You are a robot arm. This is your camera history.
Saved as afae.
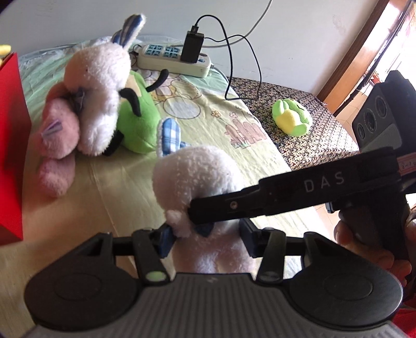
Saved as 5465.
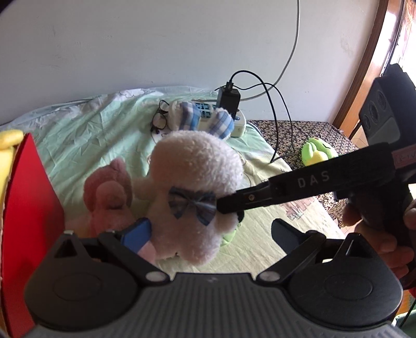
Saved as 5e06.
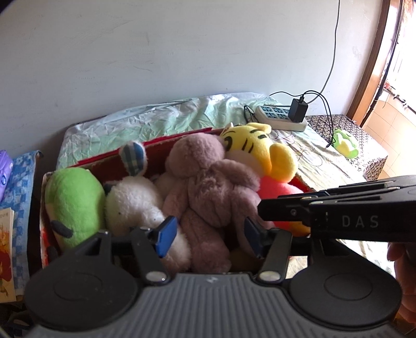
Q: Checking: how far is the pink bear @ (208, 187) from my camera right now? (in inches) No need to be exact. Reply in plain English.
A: About 7 in from the camera.
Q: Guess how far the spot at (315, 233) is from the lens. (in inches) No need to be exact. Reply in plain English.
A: I'd estimate 3 in.
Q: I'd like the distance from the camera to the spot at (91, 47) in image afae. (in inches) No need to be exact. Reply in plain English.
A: That's 5 in.
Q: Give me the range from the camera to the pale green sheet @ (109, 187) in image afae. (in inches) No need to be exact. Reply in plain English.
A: That's 8 in.
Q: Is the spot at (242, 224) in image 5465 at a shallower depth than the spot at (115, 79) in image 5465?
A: yes
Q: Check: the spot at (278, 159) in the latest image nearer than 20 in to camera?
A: yes
